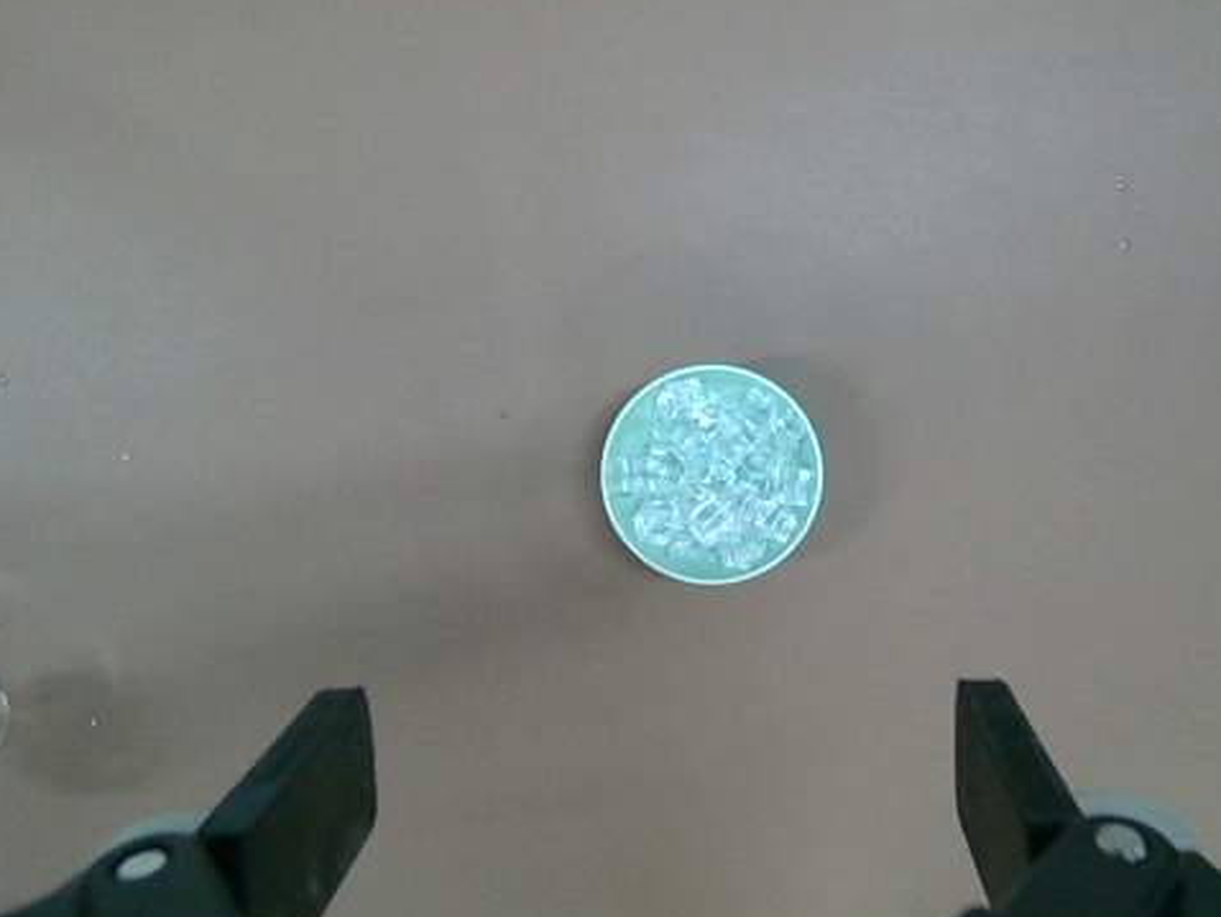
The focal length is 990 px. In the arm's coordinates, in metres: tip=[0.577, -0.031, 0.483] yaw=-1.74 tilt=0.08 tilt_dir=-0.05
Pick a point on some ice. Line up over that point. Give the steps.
Ice: at (713, 471)
Going straight down, the gripper lands at: (714, 416)
Gap right in the image ≈ 0.000 m
Gap up in the image ≈ -0.034 m
Image right, in the arm's axes = (cos(yaw), sin(yaw)) = (cos(-1.74), sin(-1.74)) = (-0.168, -0.986)
Image up, in the arm's axes = (-sin(yaw), cos(yaw)) = (0.986, -0.168)
Move = gap right × image right + gap up × image up = 0.000 × (-0.168, -0.986) + (-0.034) × (0.986, -0.168) = (-0.034, 0.006) m
Goal = tip + move = (0.577, -0.031) + (-0.034, 0.006) = (0.543, -0.025) m
Distance to move = √((-0.034)² + 0.006²) = 0.035 m
Lined up before the move (within 0.02 m)? 0.035 ≥ 0.02, so no
